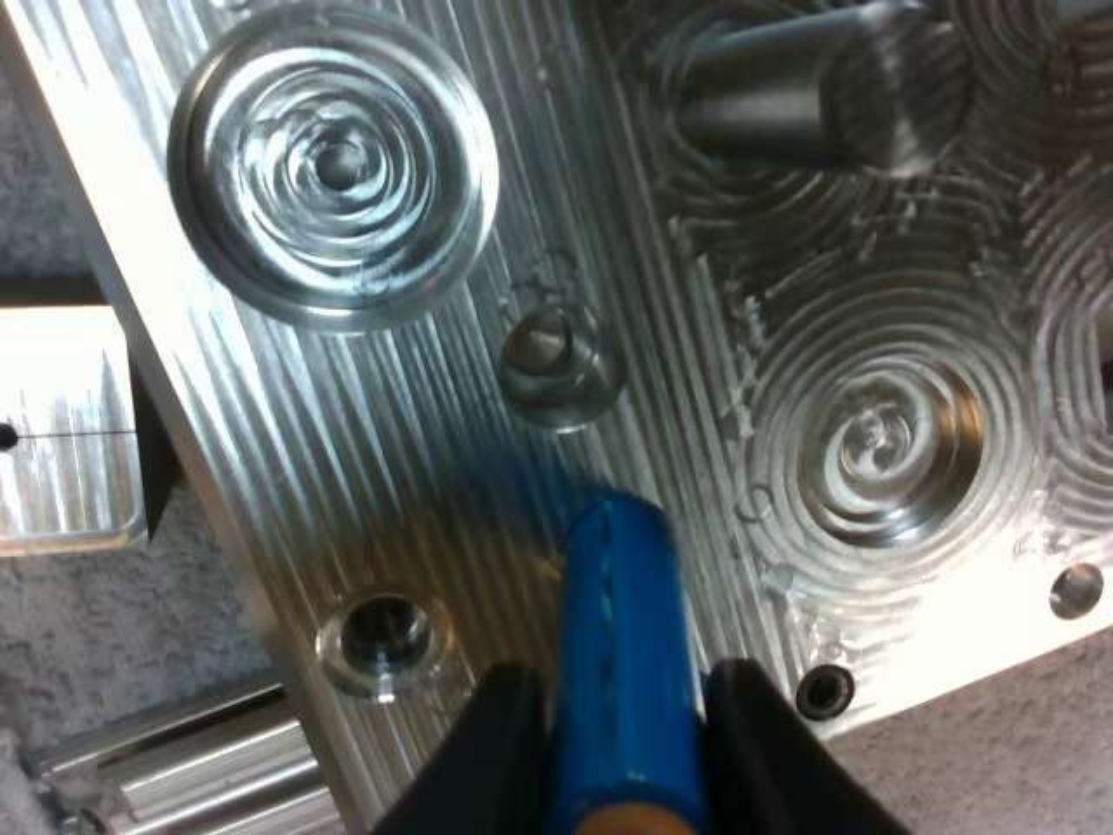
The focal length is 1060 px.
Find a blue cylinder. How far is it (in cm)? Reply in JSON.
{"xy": [628, 721], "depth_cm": 10.2}
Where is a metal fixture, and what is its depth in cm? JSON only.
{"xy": [832, 331], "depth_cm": 15.8}
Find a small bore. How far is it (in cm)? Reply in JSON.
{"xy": [825, 694], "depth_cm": 17.7}
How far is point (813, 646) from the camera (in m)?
0.17
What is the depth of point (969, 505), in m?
0.17
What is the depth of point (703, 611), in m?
0.17
